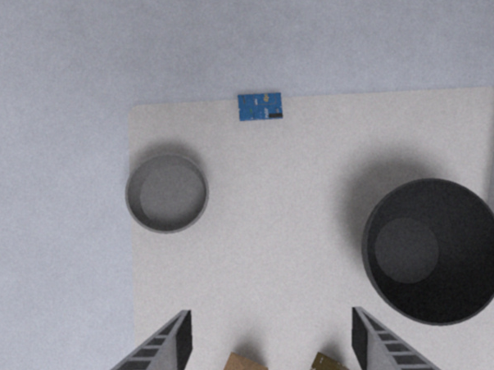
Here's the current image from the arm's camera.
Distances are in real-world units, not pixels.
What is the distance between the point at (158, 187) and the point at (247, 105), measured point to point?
13.8 centimetres

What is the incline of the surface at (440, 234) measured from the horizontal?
50°

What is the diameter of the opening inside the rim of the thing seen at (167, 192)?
8.1 centimetres

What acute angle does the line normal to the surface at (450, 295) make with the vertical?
63°

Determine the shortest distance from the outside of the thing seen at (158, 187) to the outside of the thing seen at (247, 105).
7.5 centimetres

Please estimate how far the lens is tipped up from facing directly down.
10°

